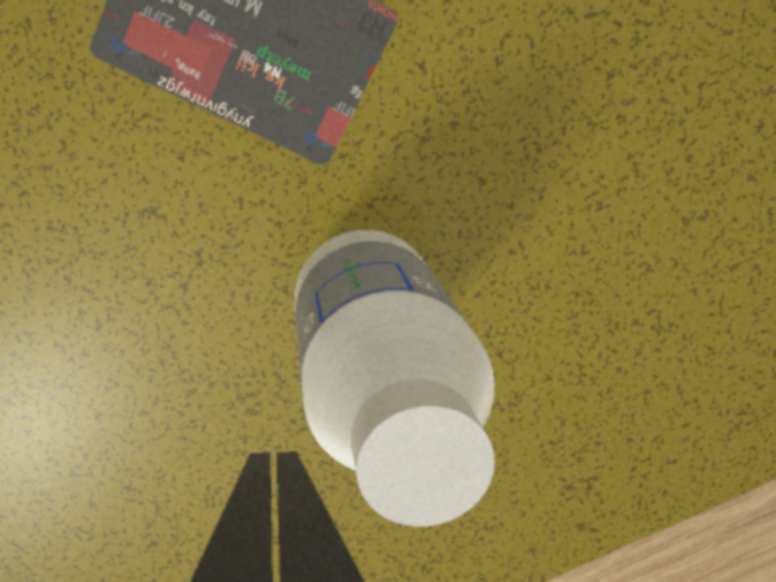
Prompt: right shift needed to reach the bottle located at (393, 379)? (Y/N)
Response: Y

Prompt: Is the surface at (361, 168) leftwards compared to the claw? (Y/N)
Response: N

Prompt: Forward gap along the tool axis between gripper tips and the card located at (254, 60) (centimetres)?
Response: About 14.4 centimetres

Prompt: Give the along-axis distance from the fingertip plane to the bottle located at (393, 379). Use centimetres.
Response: About 4.8 centimetres

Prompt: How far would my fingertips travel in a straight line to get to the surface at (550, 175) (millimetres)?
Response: About 175 millimetres

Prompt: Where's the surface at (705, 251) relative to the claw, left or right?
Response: Right

